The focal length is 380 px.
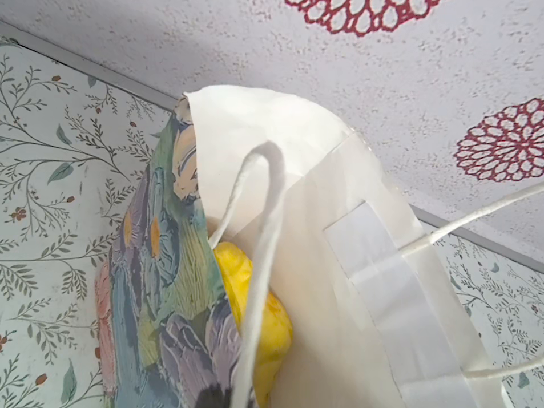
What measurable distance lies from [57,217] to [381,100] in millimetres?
428

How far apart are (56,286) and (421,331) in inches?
12.36

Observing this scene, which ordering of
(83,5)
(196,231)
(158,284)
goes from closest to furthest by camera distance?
(196,231) < (158,284) < (83,5)

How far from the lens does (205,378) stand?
14.6 cm

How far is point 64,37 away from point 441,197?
641mm

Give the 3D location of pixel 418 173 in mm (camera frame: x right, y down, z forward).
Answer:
(232, -48, 659)

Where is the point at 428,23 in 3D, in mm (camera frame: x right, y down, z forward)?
(170, -188, 444)

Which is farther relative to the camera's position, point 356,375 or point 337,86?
point 337,86

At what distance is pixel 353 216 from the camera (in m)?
0.25

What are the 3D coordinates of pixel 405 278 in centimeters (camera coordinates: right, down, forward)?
(7.4, 4.0, 23.3)

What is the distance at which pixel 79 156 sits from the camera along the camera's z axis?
16.14 inches

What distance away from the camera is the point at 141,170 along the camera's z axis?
44.7cm

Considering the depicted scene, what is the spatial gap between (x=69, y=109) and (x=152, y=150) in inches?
4.16

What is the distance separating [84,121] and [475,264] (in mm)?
654

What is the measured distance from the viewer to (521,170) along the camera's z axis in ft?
2.11

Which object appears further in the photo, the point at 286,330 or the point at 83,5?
the point at 83,5

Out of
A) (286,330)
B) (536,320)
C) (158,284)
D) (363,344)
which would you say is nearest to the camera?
(158,284)

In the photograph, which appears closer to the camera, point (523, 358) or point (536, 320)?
point (523, 358)

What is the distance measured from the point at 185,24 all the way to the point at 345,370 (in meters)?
0.39

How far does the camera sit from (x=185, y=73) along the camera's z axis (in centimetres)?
50.6

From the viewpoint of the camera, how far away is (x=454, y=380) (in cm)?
21.2

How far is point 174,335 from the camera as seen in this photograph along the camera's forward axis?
17.0 centimetres

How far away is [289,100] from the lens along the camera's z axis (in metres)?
0.22
